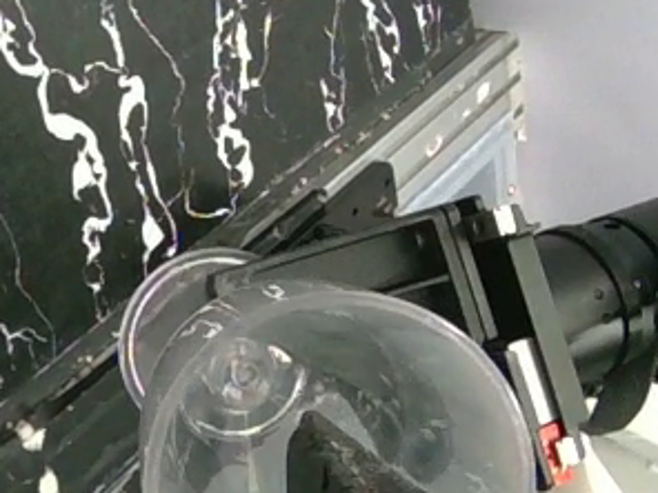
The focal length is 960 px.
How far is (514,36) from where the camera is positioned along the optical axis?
0.801 metres

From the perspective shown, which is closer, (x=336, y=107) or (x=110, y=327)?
(x=110, y=327)

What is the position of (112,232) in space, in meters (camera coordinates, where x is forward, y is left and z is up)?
(0.488, 0.112, 0.008)

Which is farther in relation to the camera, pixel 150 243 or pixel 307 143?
pixel 307 143

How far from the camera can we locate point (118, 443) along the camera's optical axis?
0.525 m

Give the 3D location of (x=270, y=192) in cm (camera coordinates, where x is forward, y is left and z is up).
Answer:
(59.2, 3.7, 3.3)

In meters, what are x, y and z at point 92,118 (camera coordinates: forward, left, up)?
(0.462, 0.116, 0.063)

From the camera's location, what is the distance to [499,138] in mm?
829

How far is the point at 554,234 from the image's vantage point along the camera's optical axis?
0.372 meters

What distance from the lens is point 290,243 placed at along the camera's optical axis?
0.613 metres

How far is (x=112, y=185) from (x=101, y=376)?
105 millimetres

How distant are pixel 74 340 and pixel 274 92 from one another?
7.70 inches

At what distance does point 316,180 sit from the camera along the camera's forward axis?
631mm

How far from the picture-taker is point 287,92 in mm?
589

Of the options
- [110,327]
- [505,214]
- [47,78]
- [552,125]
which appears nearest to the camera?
[505,214]

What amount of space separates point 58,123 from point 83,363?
0.420ft

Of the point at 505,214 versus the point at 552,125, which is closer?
the point at 505,214

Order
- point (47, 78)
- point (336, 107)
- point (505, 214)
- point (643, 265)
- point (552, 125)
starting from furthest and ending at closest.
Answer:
point (552, 125)
point (336, 107)
point (47, 78)
point (643, 265)
point (505, 214)

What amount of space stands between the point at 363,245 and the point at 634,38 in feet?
1.600

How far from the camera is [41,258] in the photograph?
1.481 feet

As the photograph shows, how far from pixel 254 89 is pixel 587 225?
24.4 centimetres

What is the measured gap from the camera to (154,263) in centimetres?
51.8

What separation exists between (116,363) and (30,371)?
62 millimetres
